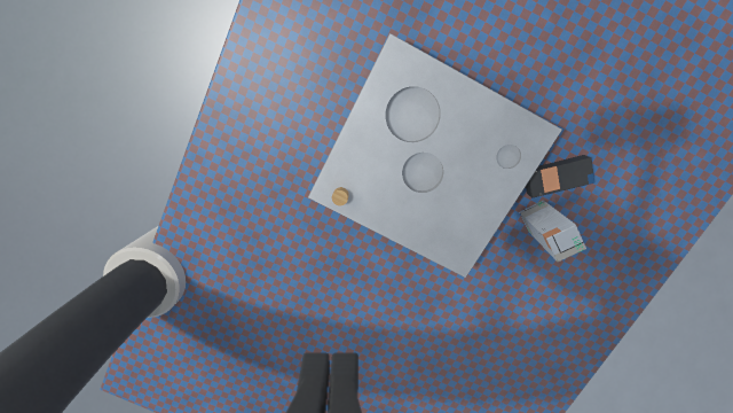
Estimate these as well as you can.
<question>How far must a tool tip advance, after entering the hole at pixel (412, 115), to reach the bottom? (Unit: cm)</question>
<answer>~1 cm</answer>
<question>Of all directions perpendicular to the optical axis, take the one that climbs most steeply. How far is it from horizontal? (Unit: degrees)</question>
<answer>~16 deg</answer>
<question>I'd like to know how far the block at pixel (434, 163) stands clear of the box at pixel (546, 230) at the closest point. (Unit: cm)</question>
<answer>~3 cm</answer>
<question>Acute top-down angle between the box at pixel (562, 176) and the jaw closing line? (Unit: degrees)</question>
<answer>~15 deg</answer>
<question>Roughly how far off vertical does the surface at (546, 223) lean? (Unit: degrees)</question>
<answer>~0 deg</answer>
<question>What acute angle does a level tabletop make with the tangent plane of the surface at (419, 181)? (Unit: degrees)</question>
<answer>~0 deg</answer>
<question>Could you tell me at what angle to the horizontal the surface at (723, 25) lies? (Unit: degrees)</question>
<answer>~0 deg</answer>
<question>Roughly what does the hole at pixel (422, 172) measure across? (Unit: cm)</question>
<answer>~4 cm</answer>
